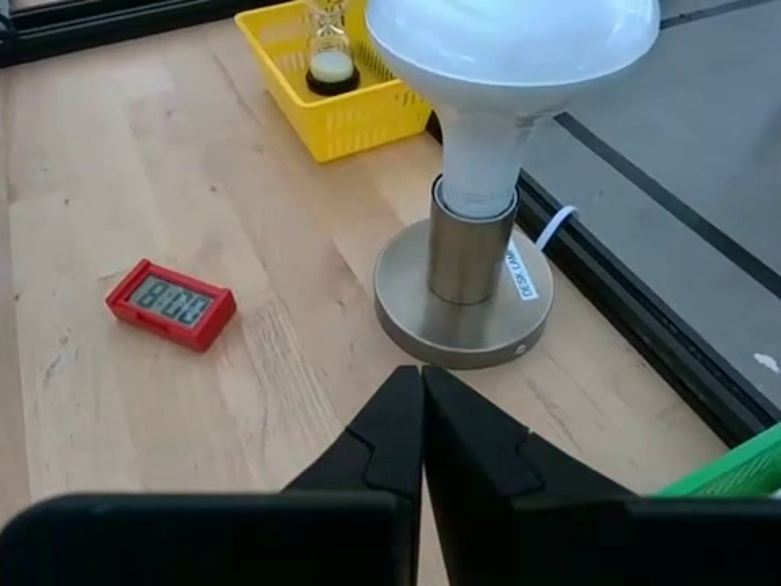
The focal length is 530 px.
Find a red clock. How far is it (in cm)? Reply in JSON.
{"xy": [163, 301], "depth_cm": 29.0}
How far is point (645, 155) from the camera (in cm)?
182.8
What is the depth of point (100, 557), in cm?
3.6
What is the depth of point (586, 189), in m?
1.714
